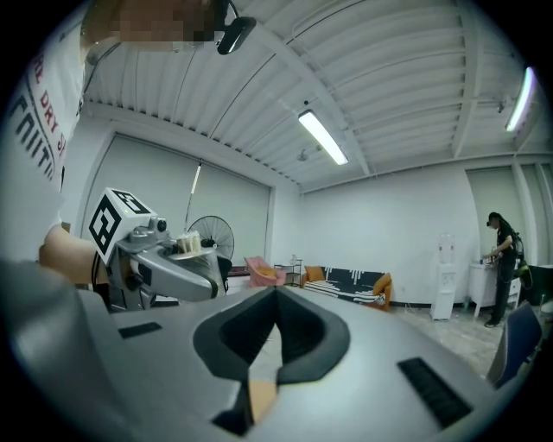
Prompt: Is the camera closer to point (236, 199) than to point (302, 142)? Yes or no?
Response: No

Prompt: Of point (303, 155) and point (323, 116), is the latter farther from the camera? Yes or no?
Response: No

Prompt: Depth to point (365, 192), please. Answer in feet. Reply in plain English.
Response: It's roughly 8.7 feet from the lens.

Prompt: From the camera, how far is point (293, 103)? Answer in feet. Reply in plain English.
Response: About 4.5 feet.

Prompt: Tell me if point (237, 260) is nearer to the camera than 10 feet. Yes or no?
Response: Yes

Prompt: Please estimate how far point (303, 155) lies from point (237, 260). Answer in feet. Reply in plain English.
Response: Roughly 7.8 feet.

